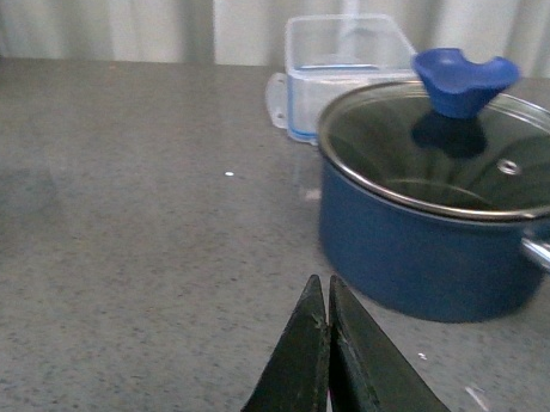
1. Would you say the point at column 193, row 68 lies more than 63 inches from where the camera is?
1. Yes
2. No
2
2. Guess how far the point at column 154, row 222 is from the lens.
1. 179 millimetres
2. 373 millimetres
2
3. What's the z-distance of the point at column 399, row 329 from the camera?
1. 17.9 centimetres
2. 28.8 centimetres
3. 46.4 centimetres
2
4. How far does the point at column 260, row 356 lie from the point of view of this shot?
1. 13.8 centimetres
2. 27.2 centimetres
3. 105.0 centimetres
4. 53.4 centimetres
2
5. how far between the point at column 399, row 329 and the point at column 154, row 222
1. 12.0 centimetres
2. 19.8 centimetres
2
